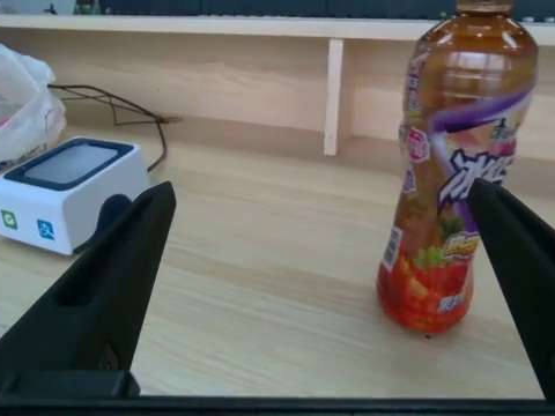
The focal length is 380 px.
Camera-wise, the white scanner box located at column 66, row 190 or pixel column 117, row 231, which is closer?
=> Pixel column 117, row 231.
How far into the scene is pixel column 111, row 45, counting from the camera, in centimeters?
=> Around 76.7 cm.
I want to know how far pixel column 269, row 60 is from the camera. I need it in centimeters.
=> Around 64.9 cm.
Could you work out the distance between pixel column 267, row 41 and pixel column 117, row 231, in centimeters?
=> Around 60.9 cm.
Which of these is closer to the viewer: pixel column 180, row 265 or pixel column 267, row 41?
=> Pixel column 180, row 265.
